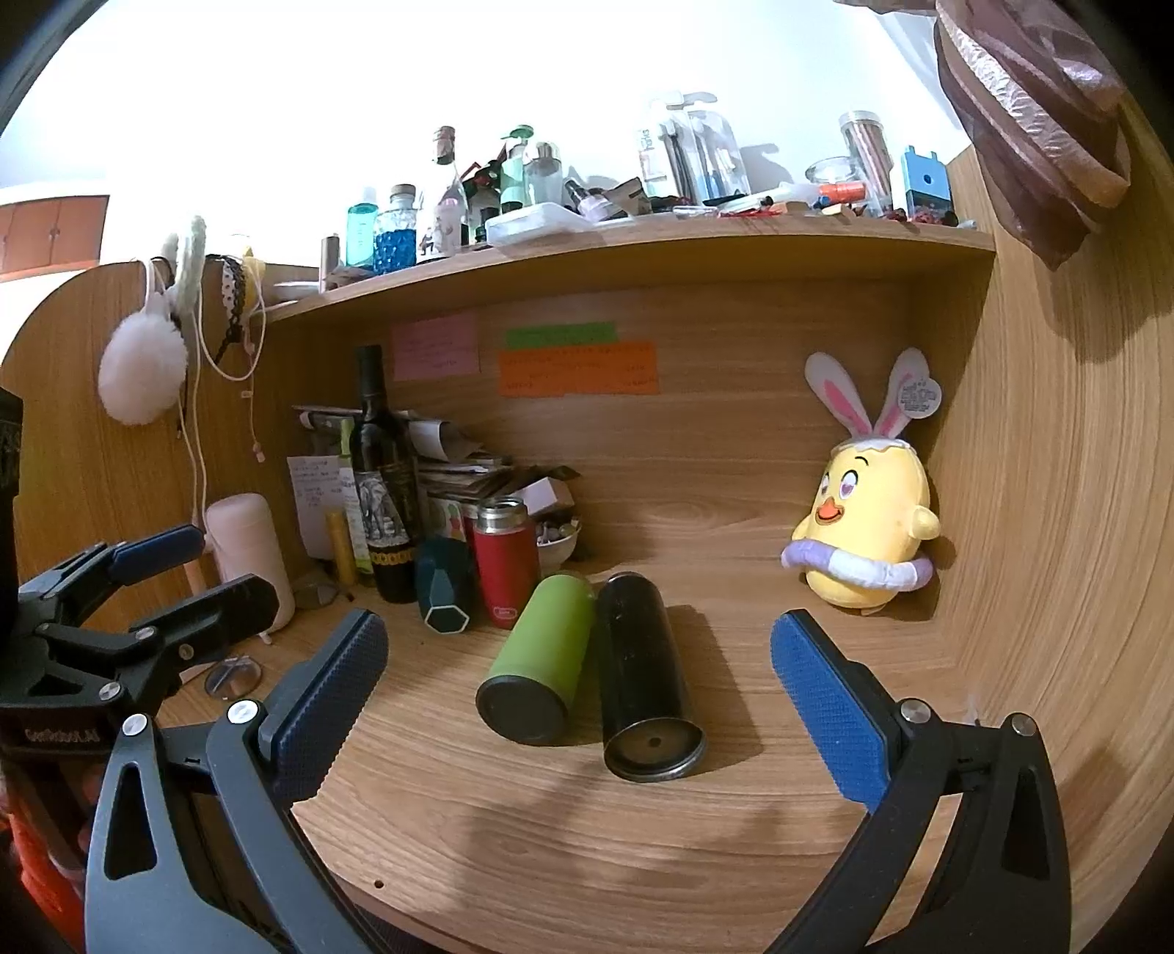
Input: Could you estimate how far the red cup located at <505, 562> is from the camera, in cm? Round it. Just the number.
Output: 42
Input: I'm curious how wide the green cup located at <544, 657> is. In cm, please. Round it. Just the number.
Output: 6
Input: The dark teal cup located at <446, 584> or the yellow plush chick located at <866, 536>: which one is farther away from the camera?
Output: dark teal cup
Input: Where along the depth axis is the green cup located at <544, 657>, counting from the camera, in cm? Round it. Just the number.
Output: 30
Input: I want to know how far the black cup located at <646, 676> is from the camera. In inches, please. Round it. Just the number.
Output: 11
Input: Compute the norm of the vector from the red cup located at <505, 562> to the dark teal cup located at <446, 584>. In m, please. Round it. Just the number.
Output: 0.07
